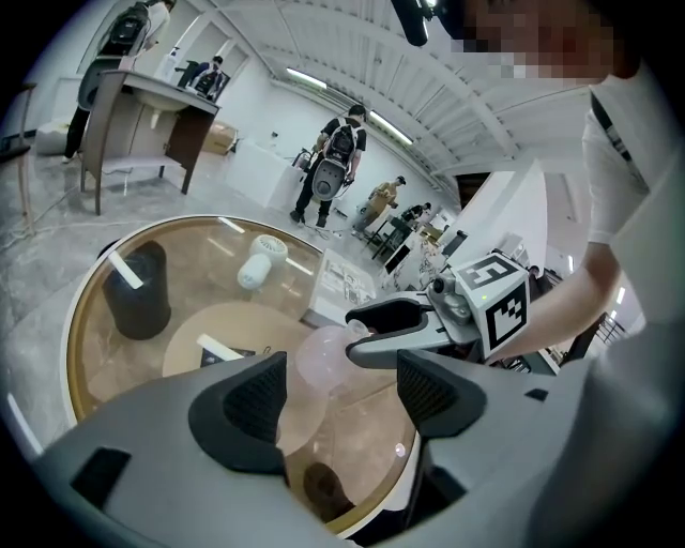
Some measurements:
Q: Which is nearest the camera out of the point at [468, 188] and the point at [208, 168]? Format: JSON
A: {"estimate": "point at [208, 168]"}
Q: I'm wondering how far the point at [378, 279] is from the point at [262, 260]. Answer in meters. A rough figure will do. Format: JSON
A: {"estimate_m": 2.0}
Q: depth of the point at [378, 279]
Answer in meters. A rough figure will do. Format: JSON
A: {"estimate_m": 2.2}
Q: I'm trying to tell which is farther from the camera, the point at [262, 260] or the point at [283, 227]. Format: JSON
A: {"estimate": "point at [283, 227]"}
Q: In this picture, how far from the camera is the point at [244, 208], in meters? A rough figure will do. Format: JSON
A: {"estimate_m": 1.4}
